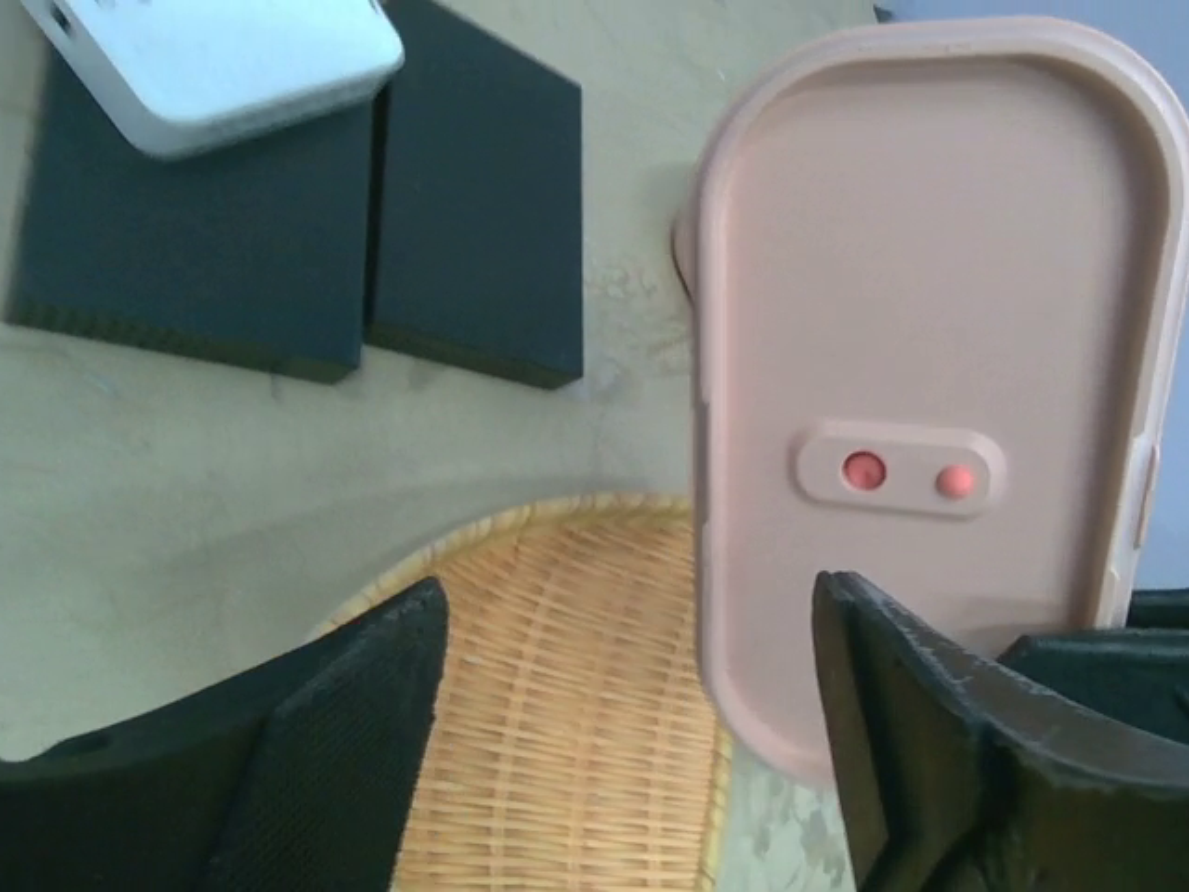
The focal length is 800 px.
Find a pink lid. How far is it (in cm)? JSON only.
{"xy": [926, 335], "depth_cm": 17.3}
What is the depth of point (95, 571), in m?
0.239
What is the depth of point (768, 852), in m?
0.418
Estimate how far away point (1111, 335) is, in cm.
16.1
